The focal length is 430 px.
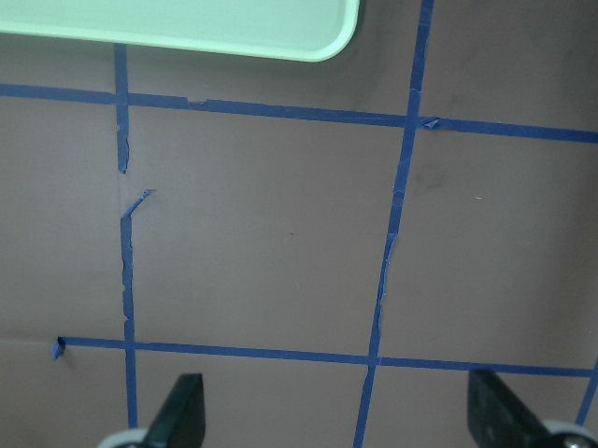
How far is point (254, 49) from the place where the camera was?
33.8cm

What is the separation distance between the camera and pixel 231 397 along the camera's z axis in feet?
1.486

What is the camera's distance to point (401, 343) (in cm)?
43.7

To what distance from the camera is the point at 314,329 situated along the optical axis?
0.430 meters

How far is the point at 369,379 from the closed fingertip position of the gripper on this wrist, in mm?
312

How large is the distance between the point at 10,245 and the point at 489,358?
1.567ft

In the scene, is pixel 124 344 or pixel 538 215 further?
pixel 124 344

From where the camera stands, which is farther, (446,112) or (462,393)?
(462,393)

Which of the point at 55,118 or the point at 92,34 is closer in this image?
the point at 92,34

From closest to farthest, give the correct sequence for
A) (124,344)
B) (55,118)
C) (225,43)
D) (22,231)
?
(225,43) → (55,118) → (22,231) → (124,344)

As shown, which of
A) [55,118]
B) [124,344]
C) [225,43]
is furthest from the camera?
[124,344]

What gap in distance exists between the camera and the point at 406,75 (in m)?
0.359

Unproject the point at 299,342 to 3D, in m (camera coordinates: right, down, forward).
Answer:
(-0.001, 0.117, 0.435)

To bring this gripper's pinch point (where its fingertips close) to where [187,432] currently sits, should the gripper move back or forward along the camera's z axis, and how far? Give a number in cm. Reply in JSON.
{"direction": "back", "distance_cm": 3.8}

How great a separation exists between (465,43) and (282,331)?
0.306m

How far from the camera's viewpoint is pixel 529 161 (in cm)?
38.3

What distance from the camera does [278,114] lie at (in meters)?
0.367

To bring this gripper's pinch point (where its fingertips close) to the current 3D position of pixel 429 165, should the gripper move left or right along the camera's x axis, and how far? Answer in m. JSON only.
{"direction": "right", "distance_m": 0.102}

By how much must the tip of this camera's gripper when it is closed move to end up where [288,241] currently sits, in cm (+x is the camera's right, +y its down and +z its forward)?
(-2.3, -4.3, 24.1)

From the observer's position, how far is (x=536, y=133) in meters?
0.375

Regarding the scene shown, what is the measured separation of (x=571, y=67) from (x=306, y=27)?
22.3cm

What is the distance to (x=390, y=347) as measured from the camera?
0.438 m

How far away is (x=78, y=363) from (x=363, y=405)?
0.970 feet

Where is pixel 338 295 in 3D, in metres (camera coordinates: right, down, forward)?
(0.037, 0.068, 0.420)

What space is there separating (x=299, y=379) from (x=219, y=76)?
0.304 meters

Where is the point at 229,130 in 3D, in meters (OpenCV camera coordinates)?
(-0.060, -0.082, 0.370)

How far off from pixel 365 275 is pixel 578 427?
0.305m
